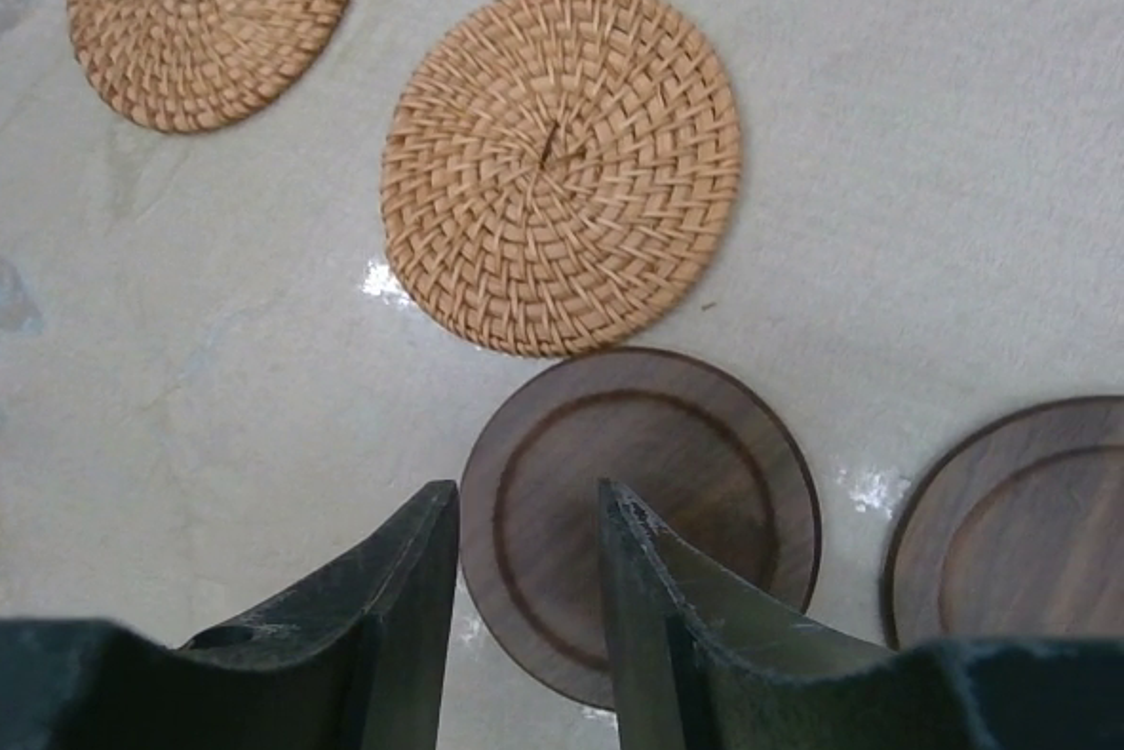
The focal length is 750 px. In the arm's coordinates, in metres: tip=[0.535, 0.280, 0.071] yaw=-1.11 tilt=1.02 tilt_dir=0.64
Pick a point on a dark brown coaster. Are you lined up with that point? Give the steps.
Dark brown coaster: at (660, 423)
Spot straight below the gripper: (573, 496)
Error right in the image ≈ 0.023 m
Error up in the image ≈ 0.018 m
Image right, in the arm's axes = (cos(yaw), sin(yaw)) = (cos(-1.11), sin(-1.11)) = (0.445, -0.896)
Image up, in the arm's axes = (-sin(yaw), cos(yaw)) = (0.896, 0.445)
Move = error right * image right + error up * image up = 0.023 * (0.445, -0.896) + 0.018 * (0.896, 0.445) = (0.026, -0.013) m
Goal = tip + move = (0.535, 0.280) + (0.026, -0.013) = (0.561, 0.267) m
Distance to move = sqrt(0.026^2 + (-0.013)^2) = 0.029 m
Lined up (within 0.02 m)? 0.029 >= 0.02, so no
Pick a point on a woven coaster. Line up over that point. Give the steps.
Woven coaster: at (560, 185)
Spot straight below the gripper: (573, 496)
Error right in the image ≈ -0.001 m
Error up in the image ≈ 0.080 m
Image right, in the arm's axes = (cos(yaw), sin(yaw)) = (cos(-1.11), sin(-1.11)) = (0.445, -0.896)
Image up, in the arm's axes = (-sin(yaw), cos(yaw)) = (0.896, 0.445)
Move = error right * image right + error up * image up = -0.001 * (0.445, -0.896) + 0.080 * (0.896, 0.445) = (0.071, 0.036) m
Goal = tip + move = (0.535, 0.280) + (0.071, 0.036) = (0.606, 0.316) m
Distance to move = sqrt(0.071^2 + 0.036^2) = 0.080 m
Lined up before moving (within 0.02 m)? 0.080 >= 0.02, so no
